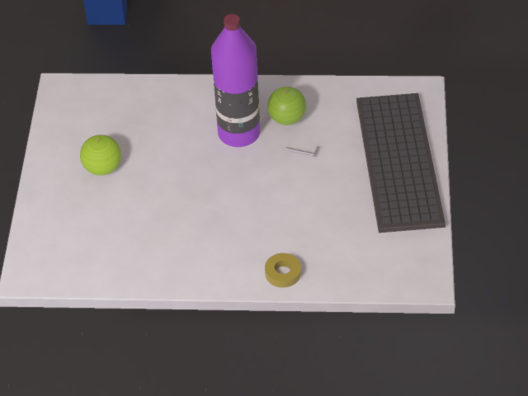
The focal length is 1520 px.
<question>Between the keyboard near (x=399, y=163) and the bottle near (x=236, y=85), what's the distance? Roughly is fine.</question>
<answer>roughly 0.4 metres</answer>
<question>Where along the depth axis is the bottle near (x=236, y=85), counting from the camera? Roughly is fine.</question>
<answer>roughly 3.0 metres</answer>
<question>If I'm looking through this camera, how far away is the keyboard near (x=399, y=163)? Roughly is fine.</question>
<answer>roughly 3.0 metres</answer>
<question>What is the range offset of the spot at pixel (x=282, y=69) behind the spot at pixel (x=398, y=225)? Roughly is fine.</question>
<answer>roughly 1.4 metres</answer>
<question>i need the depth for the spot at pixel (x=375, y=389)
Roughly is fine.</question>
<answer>roughly 3.6 metres</answer>
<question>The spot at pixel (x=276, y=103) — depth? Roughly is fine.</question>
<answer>roughly 3.1 metres</answer>
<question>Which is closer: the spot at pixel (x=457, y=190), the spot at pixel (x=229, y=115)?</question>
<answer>the spot at pixel (x=229, y=115)</answer>
